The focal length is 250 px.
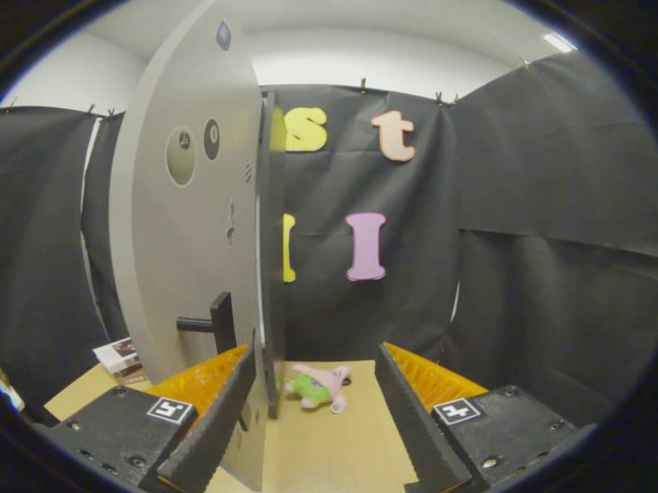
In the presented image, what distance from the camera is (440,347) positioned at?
3.263 ft

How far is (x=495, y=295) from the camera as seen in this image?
0.77m

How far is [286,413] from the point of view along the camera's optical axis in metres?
0.57

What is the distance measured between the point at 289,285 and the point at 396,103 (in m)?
1.02

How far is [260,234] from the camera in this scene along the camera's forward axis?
44.9cm

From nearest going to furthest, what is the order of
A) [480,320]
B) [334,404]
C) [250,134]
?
[250,134]
[334,404]
[480,320]

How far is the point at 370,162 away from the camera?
0.92 meters

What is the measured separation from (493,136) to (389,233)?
648 mm

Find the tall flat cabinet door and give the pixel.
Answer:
(176, 226)

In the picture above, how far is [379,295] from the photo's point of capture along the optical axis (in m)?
0.98

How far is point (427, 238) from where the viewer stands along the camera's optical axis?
951mm

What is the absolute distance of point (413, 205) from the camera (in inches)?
37.10

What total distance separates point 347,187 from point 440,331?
32.81 inches

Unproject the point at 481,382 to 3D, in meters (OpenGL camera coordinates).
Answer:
(0.655, -0.642, -0.721)

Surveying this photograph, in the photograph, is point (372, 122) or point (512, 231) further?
point (372, 122)

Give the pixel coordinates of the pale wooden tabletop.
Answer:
[329,449]

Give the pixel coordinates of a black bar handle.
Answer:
[214,324]

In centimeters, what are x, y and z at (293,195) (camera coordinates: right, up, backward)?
(-13.4, 22.6, -92.9)

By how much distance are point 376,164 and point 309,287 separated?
621 millimetres

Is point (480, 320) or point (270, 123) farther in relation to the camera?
point (480, 320)
